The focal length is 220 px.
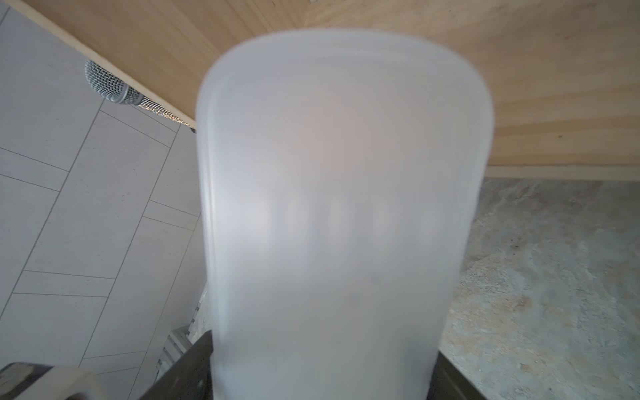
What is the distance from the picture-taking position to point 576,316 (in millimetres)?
230

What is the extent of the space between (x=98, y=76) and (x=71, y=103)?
24.2 centimetres

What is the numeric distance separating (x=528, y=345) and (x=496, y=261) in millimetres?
85

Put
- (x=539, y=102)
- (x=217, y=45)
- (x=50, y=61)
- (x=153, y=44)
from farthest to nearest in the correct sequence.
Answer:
(x=50, y=61), (x=217, y=45), (x=153, y=44), (x=539, y=102)

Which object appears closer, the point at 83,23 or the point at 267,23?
the point at 83,23

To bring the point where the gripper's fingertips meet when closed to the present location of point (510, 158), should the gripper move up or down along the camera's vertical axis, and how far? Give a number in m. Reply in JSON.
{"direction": "up", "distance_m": 0.078}

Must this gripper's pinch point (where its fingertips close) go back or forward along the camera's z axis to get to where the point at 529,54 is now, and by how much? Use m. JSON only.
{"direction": "forward", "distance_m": 0.032}

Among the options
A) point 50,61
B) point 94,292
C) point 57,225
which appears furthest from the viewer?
point 94,292

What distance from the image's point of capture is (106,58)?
0.443 ft

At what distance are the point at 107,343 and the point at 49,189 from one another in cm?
32.8

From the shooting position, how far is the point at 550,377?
0.228 m

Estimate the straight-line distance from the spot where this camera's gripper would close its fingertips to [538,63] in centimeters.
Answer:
18.0

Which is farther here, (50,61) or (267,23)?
(50,61)

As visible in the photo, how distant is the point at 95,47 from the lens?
5.15 inches

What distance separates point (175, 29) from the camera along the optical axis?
16.2 cm

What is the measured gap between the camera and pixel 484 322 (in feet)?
0.876

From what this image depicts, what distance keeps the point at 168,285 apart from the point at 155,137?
0.339 m

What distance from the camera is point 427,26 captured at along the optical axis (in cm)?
16.9

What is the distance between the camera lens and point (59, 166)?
0.404 meters

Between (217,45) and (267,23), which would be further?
(267,23)

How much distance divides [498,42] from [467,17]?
1.24 inches

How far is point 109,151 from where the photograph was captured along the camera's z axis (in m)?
0.450

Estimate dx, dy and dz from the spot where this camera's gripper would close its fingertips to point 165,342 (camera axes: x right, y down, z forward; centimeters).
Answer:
(-38.5, 27.2, 50.1)

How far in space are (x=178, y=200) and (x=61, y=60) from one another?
0.294 meters

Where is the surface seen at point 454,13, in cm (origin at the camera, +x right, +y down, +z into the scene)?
(10.2, -13.1, 15.9)

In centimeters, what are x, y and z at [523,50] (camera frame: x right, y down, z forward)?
(12.2, -8.6, 12.9)

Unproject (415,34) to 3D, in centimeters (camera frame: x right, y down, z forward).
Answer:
(8.2, -12.8, 17.3)
